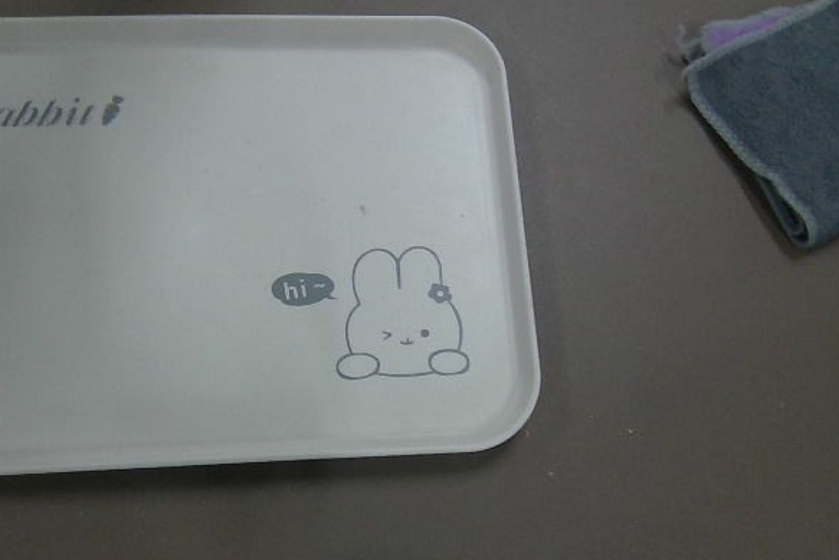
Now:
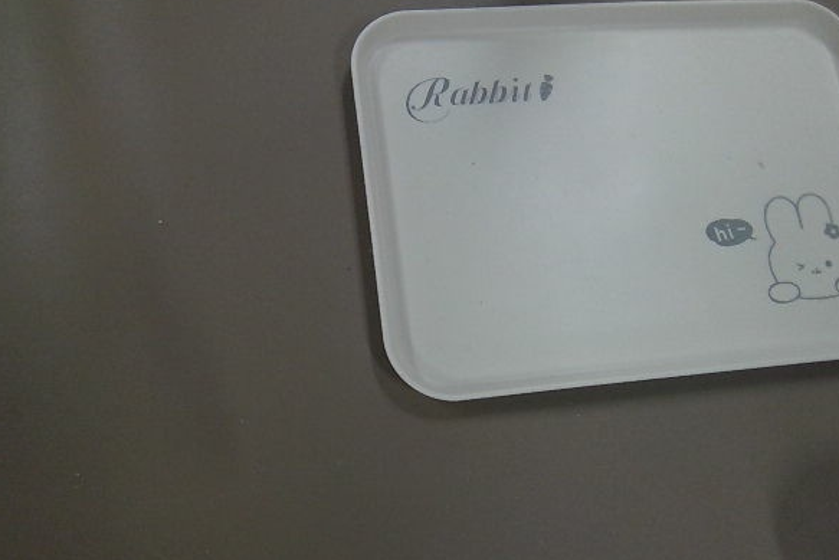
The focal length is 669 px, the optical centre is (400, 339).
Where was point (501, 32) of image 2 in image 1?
[73, 46]
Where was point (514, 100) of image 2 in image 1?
[68, 123]
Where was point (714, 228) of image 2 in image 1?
[284, 283]
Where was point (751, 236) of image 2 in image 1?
[330, 295]
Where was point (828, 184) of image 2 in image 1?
[445, 237]
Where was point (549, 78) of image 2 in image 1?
[118, 100]
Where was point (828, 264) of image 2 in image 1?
[424, 333]
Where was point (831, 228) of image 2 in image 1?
[438, 289]
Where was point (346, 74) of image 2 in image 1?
out of view
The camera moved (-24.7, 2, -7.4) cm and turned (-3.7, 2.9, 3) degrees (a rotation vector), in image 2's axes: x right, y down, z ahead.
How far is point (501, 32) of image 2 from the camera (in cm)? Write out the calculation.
Same point in image 1: (73, 46)
Lens distortion: small
Corrected for the turn = (73, 46) rotated by (3.7, -2.9, -3) degrees = (2, 4)
Disparity in x = 2 - 501 = -499 px
Pixels from centre = 2 - 400 = -398 px
Depth = (focal length · move right - pixels from centre · move ahead) / disparity = (669 · (-24.7) - (-398) · (-7.4)) / (-499) = (-16524.3 - 2945.2) / (-499) = -19469.5 / (-499) = 39.0 cm
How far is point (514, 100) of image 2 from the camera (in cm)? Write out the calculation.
Same point in image 1: (68, 123)
Lens distortion: small
Corrected for the turn = (68, 123) rotated by (3.7, -2.9, -3) degrees = (4, 87)
Disparity in x = 4 - 514 = -510 px
Pixels from centre = 4 - 400 = -396 px
Depth = (focal length · move right - pixels from centre · move ahead) / disparity = (669 · (-24.7) - (-396) · (-7.4)) / (-510) = (-16524.3 - 2930.4) / (-510) = -19454.7 / (-510) = 38.1 cm
